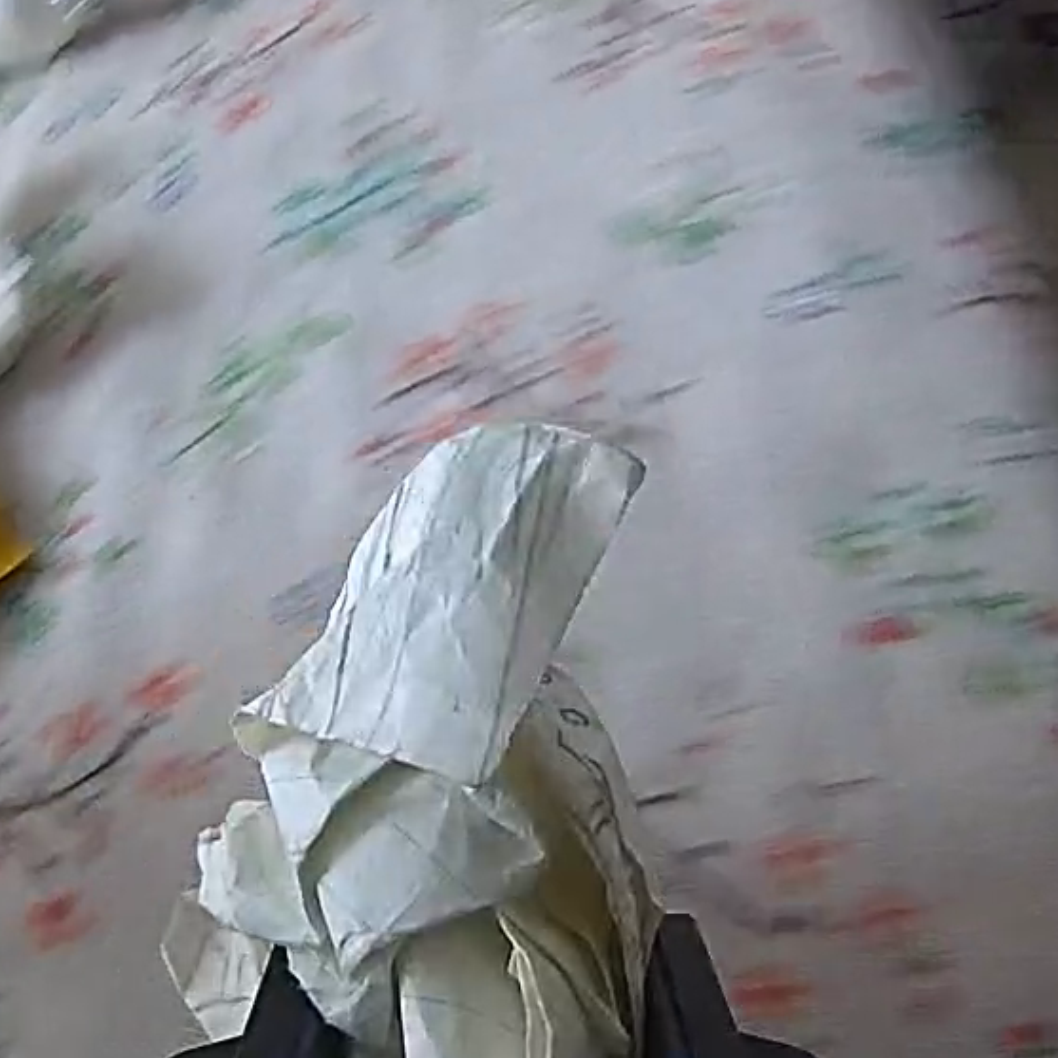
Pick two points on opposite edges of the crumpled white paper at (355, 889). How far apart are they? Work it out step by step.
Physical size ≈ 4.3 cm
Endpoints: (192, 895), (647, 879)
Size in the image = √((647 - 192)² + (895 - 879)²) = 455 px
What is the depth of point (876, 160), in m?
0.219
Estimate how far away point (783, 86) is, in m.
0.233
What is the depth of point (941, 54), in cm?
24.2
